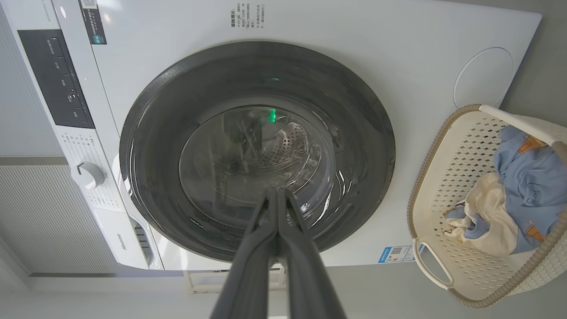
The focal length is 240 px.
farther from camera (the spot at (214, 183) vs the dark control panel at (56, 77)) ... The spot at (214, 183)
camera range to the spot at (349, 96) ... 35.5cm
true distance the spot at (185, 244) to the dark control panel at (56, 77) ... 36.8cm
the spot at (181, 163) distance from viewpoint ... 43.1cm
